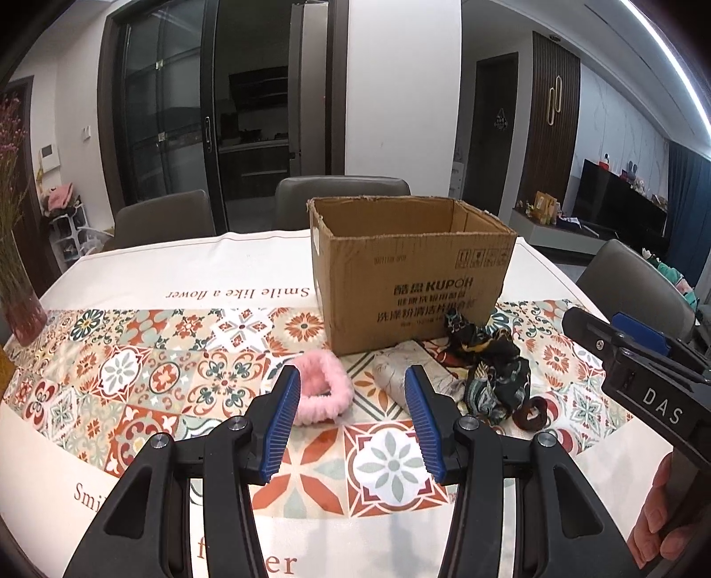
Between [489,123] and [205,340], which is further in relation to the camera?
[489,123]

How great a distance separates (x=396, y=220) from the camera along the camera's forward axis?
0.39 meters

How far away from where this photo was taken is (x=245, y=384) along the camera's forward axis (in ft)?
0.95

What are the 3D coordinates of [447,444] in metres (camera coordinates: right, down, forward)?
(0.029, 0.043, 0.071)

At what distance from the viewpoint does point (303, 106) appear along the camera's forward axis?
4.094 feet

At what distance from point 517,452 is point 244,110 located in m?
3.93

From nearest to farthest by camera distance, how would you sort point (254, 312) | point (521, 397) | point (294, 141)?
point (521, 397) < point (254, 312) < point (294, 141)

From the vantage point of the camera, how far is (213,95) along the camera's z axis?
103.2 cm

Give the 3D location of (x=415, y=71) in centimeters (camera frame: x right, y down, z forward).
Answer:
(31.5, -115.0, 97.5)

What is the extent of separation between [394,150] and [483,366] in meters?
1.30

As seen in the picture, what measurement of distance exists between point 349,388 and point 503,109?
129.54 inches

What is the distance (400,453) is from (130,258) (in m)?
0.76

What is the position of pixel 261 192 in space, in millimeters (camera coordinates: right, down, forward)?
(-1140, -1368, 3085)

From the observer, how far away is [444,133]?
3.896 feet

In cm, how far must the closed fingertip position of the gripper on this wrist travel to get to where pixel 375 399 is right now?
16.8

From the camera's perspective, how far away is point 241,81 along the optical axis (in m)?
2.37

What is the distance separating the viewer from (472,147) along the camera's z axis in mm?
2889

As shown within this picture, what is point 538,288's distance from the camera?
469mm

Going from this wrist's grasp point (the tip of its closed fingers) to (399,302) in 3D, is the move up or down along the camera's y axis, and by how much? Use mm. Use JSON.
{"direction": "up", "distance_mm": 35}

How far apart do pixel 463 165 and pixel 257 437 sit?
385.1 centimetres

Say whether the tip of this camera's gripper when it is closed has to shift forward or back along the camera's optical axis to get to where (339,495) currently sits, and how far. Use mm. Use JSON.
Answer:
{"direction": "forward", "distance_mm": 66}

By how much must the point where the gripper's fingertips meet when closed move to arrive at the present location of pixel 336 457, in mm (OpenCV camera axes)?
(-15, 110, 96)

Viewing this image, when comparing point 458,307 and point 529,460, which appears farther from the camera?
point 458,307

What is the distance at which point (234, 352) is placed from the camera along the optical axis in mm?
326

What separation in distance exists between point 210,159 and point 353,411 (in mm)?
1570

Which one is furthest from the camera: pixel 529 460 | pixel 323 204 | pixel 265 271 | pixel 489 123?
pixel 489 123
